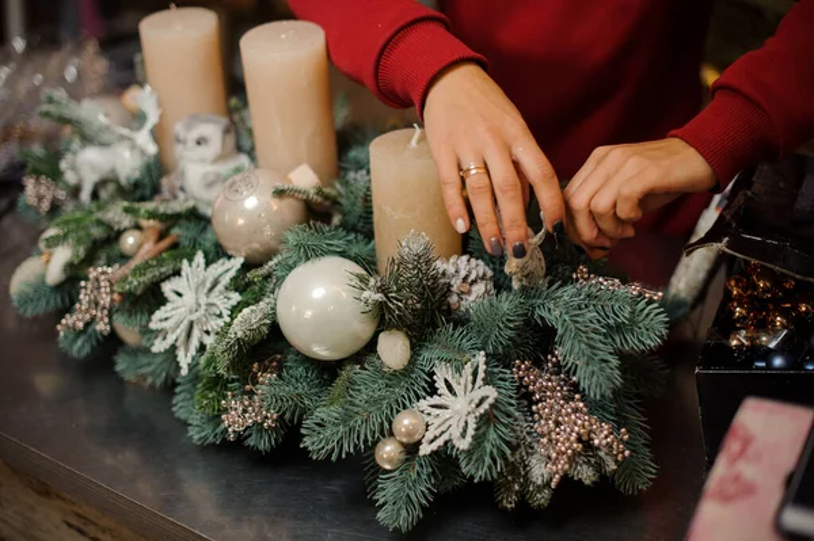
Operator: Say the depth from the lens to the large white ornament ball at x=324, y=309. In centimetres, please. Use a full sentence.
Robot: From the viewpoint of this photo, the large white ornament ball at x=324, y=309 is 93.3 cm away.
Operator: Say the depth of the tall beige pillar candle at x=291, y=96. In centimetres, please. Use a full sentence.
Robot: From the viewpoint of this photo, the tall beige pillar candle at x=291, y=96 is 106.3 cm away.
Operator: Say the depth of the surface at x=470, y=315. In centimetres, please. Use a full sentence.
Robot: From the viewpoint of this photo, the surface at x=470, y=315 is 97.3 cm away.
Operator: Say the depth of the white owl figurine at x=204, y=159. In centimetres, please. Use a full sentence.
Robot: From the viewpoint of this photo, the white owl figurine at x=204, y=159 is 110.7 cm away.
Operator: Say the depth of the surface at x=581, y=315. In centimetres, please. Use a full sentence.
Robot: From the viewpoint of this photo, the surface at x=581, y=315 is 93.3 cm away.
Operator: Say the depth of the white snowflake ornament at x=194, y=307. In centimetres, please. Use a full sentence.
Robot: From the viewpoint of this photo, the white snowflake ornament at x=194, y=307 is 101.4 cm away.
